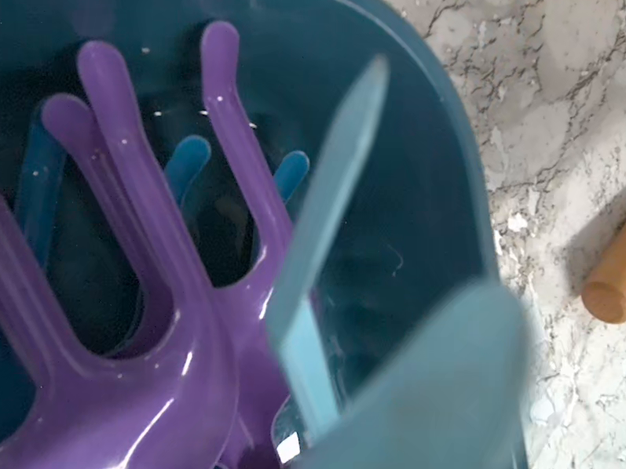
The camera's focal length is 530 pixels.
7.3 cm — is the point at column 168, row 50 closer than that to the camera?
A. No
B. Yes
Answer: A
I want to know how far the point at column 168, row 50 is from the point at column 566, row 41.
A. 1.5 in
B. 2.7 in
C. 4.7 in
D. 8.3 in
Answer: D
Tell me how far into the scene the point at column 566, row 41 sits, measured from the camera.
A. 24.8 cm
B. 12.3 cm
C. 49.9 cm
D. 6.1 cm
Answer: A
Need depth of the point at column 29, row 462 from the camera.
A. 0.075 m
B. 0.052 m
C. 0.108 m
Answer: C
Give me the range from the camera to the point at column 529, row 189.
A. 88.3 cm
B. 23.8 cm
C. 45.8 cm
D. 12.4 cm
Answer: B
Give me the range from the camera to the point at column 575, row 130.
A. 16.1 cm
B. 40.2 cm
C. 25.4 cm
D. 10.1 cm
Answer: C
